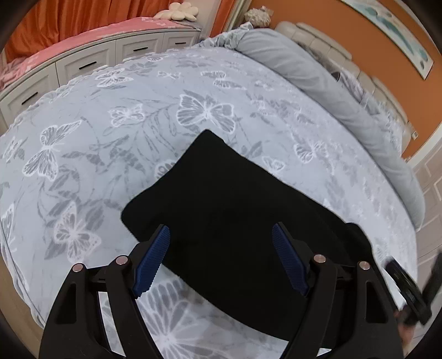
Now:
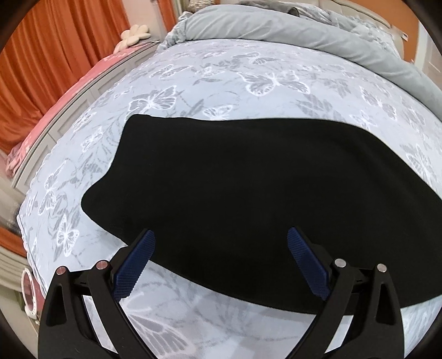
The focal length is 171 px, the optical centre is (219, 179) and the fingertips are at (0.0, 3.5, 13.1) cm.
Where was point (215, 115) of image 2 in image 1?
[272, 168]
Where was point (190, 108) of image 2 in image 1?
[250, 146]
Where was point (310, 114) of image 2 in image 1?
[331, 197]
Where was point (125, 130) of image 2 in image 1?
[196, 144]
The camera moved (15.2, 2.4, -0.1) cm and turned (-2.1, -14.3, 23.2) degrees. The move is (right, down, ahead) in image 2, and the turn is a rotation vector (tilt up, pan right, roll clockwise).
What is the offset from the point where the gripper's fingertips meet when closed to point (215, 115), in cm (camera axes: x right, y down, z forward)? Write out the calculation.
In image 1: (272, 168)
Lens distortion: small
Without the rotation = (272, 168) rotated by (2.1, 14.3, -23.2) degrees = (312, 129)
Shift in x = 312 - 215 = 97 px
Pixels from centre = 312 - 219 = 93 px
Depth = (focal length × move right - pixels from centre × move ahead) / shift = (171 × 15.2 - 93 × (-0.1)) / 97 = (2599.2 - (-9.3)) / 97 = 2608.5 / 97 = 26.9 cm
Right of the camera ≈ -0.8 cm
Down from the camera ≈ -10.6 cm
From the fingertips = (right, down, depth) - fingertips = (-0.8, -10.6, 26.9) - (0.0, 3.5, 13.1) = (-0.8, -14.1, 13.8) cm
Between the fingers? no
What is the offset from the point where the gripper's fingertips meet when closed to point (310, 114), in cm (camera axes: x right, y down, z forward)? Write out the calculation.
In image 1: (331, 197)
Lens distortion: too large to triangulate
Depth by eye ≈ 24.3 cm
Right of the camera ≈ 15.4 cm
Down from the camera ≈ -10.9 cm
From the fingertips = (right, down, depth) - fingertips = (15.4, -10.9, 24.3) - (0.0, 3.5, 13.1) = (15.4, -14.4, 11.2) cm
Between the fingers? no
